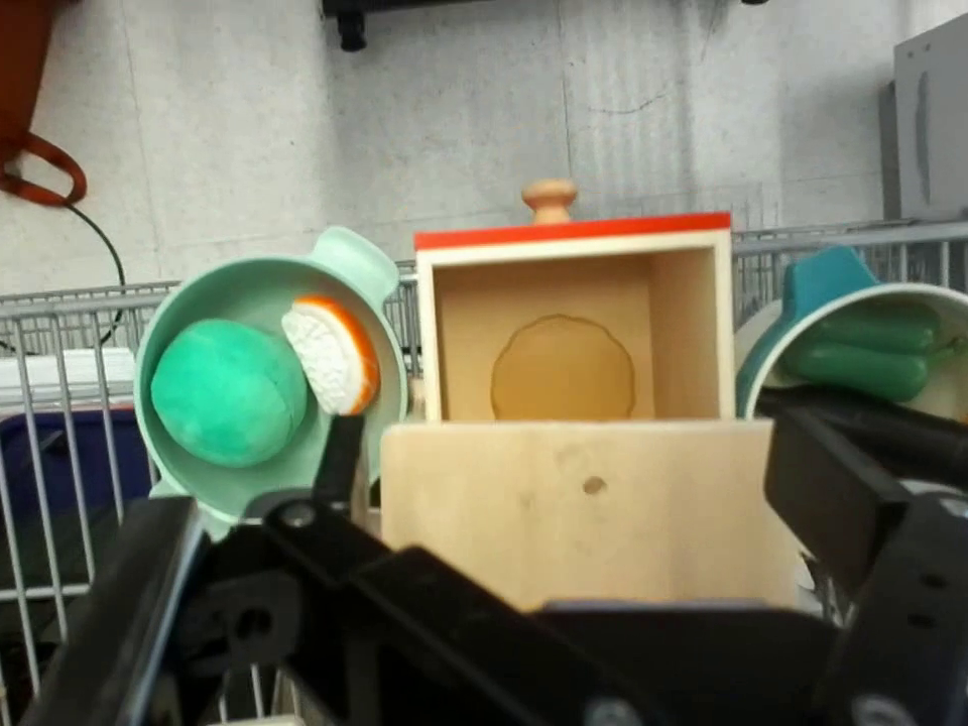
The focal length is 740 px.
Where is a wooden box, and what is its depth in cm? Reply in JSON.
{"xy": [576, 309], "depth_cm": 34.4}
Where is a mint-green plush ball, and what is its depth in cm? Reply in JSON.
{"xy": [226, 376], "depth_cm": 30.3}
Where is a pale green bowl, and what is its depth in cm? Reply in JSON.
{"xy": [244, 293], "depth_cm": 33.4}
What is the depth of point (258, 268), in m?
0.319
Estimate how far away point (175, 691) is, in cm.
9.2
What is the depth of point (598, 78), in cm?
101.8
